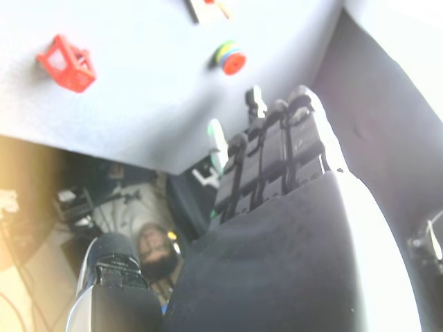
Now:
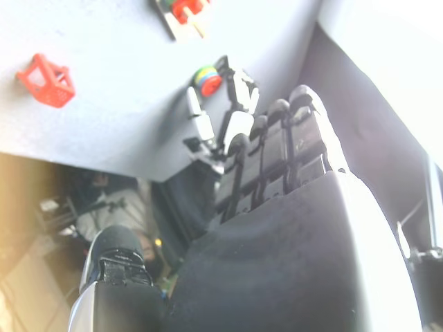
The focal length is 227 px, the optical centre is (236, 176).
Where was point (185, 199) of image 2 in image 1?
[201, 192]
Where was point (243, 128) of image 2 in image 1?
hidden
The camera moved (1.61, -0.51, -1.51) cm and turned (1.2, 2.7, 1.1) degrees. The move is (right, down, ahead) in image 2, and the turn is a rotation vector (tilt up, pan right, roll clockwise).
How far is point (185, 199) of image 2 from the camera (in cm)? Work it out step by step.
Same point in image 1: (201, 192)
Lens distortion: small
Corrected for the turn = (201, 192) rotated by (-1.2, -2.7, -1.1) degrees = (190, 198)
Parallax in x = 190 - 185 = 5 px, too small to triangulate
Depth by eye ≈ 71.4 cm
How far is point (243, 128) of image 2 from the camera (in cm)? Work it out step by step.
Same point in image 1: hidden, so can't triangulate
Depth by eye ≈ 37.3 cm
